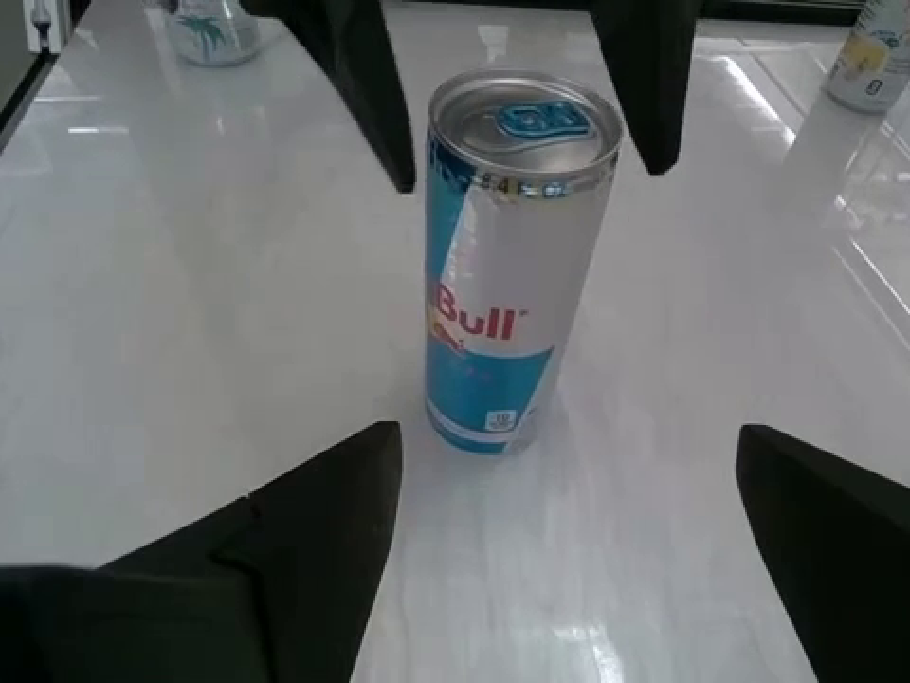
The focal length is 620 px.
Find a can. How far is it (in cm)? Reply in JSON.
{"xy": [522, 129], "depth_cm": 15.3}
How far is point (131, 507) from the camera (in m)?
0.224
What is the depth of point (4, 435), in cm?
23.5
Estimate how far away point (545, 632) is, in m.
0.216
